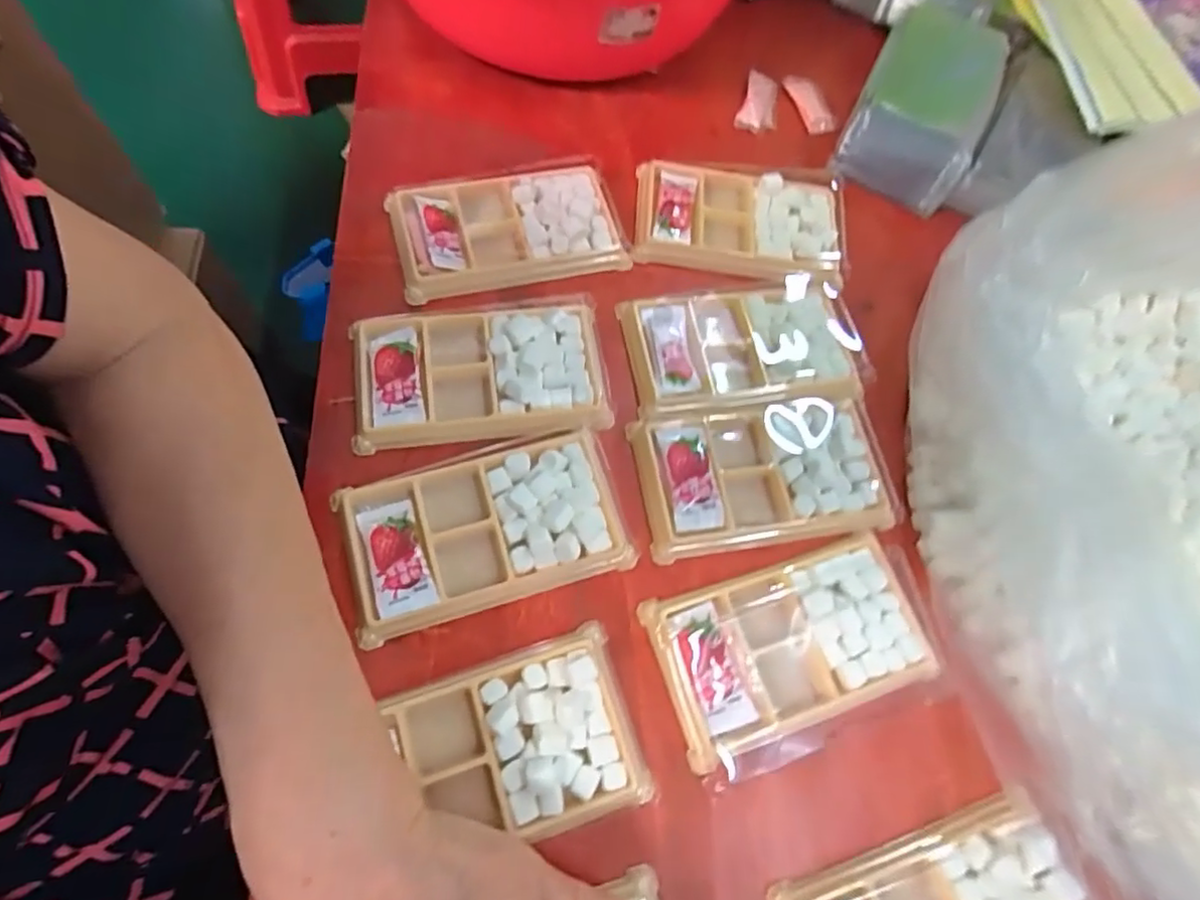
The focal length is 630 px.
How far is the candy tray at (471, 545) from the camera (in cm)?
31.9
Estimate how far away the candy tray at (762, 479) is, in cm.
34.8
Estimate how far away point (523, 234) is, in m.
0.39
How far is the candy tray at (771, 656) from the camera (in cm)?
31.3
